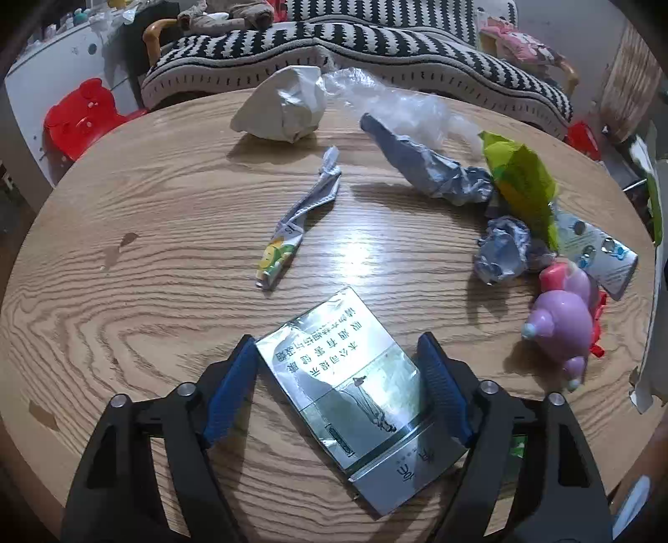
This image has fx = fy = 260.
Judging from the image, how far is pixel (291, 224) from pixel (145, 220)? (Unit: centimetres)

13.1 cm

how much further back is pixel (145, 220) compared to pixel (522, 153)
(Unit: centimetres)

5.0 cm

Could you tell me how far apart pixel (499, 409) and pixel (490, 256) really are? (Unit: centimetres)

9.3 cm

Where along the depth axis is pixel (357, 465), counting from the camera? (Unit: centimetres)

8.6 cm

